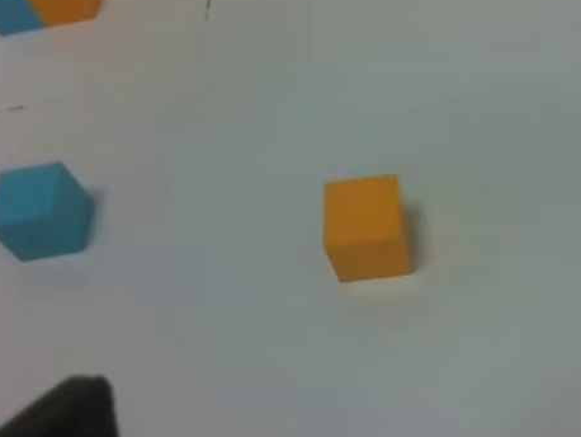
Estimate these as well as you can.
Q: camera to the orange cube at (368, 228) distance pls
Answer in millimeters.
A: I'd say 332 mm.
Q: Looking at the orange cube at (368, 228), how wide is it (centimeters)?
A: I'd estimate 3.6 cm.
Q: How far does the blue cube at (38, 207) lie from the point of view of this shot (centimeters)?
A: 36.2 cm.
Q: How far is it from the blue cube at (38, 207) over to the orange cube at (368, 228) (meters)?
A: About 0.157 m apart.
